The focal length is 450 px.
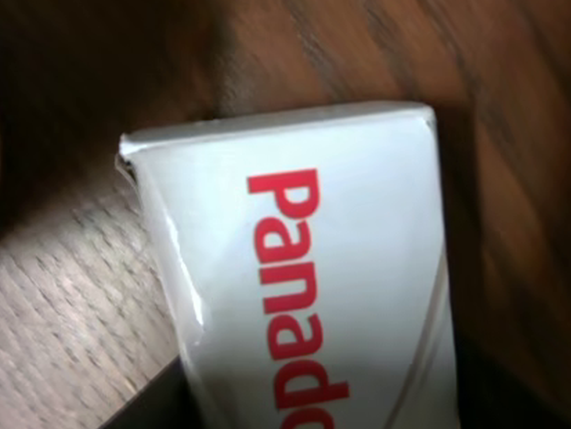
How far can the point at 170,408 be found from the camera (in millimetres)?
74

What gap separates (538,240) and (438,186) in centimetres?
3.6

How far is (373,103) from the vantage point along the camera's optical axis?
89 mm

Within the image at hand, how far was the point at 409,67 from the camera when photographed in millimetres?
91

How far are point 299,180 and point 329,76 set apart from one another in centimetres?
3.3

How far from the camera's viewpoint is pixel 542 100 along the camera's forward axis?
0.089 m

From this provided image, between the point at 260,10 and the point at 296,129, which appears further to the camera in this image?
the point at 260,10

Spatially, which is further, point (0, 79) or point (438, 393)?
point (0, 79)

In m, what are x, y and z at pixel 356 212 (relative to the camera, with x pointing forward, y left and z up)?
(0.072, -0.011, 0.000)

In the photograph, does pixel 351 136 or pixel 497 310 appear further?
pixel 497 310

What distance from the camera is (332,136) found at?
0.071 meters

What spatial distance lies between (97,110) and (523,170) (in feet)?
0.300

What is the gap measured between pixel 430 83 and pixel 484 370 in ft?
0.186

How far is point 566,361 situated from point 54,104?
12.5cm

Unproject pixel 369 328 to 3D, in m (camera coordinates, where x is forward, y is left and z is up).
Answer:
(0.074, -0.014, -0.019)

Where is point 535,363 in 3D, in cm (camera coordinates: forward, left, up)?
(9.6, -5.6, -3.3)

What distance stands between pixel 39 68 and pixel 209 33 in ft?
0.122

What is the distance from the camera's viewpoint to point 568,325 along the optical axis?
94 millimetres

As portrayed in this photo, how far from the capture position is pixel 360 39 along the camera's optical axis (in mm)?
91

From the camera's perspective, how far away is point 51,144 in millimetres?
100

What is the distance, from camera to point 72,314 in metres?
0.104
